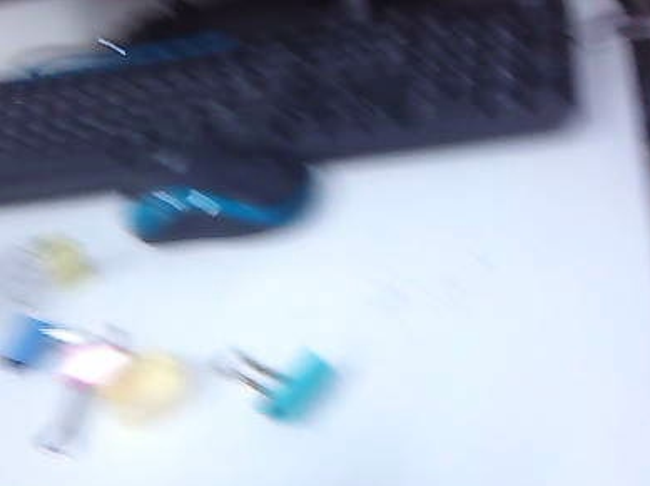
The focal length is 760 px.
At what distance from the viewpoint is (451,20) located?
44.9 cm

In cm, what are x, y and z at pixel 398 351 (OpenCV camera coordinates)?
(2.7, 4.1, 28.3)

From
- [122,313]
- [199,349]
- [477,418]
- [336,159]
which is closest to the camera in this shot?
[477,418]

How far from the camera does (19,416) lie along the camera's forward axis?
0.989 feet

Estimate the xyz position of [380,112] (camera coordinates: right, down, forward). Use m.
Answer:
(0.029, -0.068, 0.399)

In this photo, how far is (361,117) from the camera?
40.1 centimetres

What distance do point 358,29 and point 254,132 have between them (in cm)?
10.9

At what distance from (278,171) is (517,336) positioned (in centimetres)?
14.7

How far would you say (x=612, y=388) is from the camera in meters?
0.247

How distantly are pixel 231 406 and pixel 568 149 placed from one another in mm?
203

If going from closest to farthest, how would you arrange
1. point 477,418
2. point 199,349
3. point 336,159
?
point 477,418
point 199,349
point 336,159

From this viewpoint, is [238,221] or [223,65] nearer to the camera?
[238,221]

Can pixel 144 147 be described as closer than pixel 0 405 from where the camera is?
No

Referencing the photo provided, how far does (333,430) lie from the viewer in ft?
0.849

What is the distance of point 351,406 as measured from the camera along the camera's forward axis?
0.871 feet

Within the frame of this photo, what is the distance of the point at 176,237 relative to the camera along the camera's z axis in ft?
1.217

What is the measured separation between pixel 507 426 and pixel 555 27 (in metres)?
0.253

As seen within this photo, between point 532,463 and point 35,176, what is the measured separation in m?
0.335

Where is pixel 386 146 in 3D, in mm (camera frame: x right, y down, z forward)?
(32, -50, 391)

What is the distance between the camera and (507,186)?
354 millimetres

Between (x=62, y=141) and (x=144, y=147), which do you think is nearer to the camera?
(x=144, y=147)

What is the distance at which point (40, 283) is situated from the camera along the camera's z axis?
14.95 inches

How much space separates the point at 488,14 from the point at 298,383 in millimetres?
273
